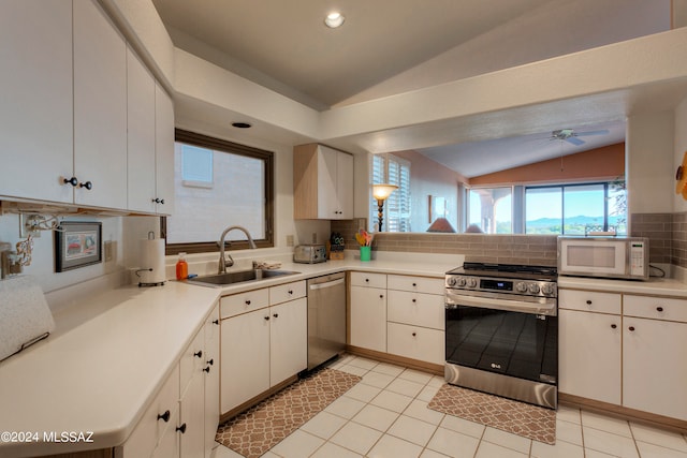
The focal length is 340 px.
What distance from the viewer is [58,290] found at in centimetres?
151

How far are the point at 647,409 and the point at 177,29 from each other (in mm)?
4083

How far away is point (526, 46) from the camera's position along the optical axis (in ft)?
9.18

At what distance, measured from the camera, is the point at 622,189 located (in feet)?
11.4

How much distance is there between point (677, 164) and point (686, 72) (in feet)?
2.59

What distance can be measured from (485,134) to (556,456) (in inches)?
97.0

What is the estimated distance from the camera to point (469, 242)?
10.8 feet

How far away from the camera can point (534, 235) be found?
302 cm

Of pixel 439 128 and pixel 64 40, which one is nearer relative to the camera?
pixel 64 40

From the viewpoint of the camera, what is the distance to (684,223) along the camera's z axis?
231 centimetres

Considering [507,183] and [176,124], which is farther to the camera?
[507,183]

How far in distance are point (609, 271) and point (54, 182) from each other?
10.3ft

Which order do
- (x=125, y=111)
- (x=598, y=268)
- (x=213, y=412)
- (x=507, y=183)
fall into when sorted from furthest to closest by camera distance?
(x=507, y=183)
(x=598, y=268)
(x=213, y=412)
(x=125, y=111)

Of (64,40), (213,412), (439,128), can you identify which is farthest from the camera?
(439,128)

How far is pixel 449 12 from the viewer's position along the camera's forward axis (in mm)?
2578

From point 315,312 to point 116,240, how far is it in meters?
1.55

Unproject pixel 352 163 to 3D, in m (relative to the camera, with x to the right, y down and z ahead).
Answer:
(0.11, -0.77, 3.97)

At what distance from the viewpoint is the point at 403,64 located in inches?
127

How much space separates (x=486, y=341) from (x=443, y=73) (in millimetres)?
2408

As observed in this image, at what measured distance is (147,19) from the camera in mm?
1623

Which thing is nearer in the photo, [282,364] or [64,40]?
[64,40]

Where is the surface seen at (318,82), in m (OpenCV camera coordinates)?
(-0.25, -1.47, 3.38)

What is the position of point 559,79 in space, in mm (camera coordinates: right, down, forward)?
(1434, -989, 2232)
